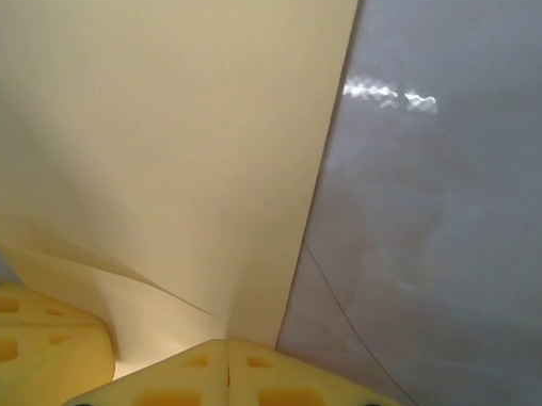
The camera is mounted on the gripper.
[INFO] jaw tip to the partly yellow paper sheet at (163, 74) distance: 2.5 in
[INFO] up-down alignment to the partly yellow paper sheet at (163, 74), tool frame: up 2.3 in
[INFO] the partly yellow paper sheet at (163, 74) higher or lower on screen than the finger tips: higher
